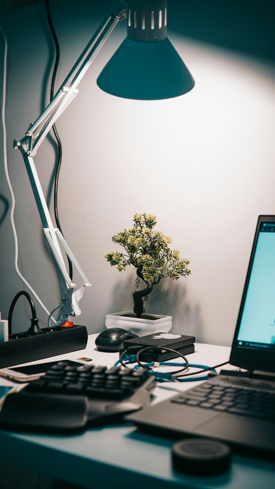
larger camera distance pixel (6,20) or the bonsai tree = pixel (6,20)
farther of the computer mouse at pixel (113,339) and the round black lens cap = computer mouse
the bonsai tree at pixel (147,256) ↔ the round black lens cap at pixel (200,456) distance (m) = 0.63
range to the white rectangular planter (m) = 1.32
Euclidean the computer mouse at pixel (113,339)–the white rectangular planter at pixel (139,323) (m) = 0.10
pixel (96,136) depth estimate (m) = 1.52
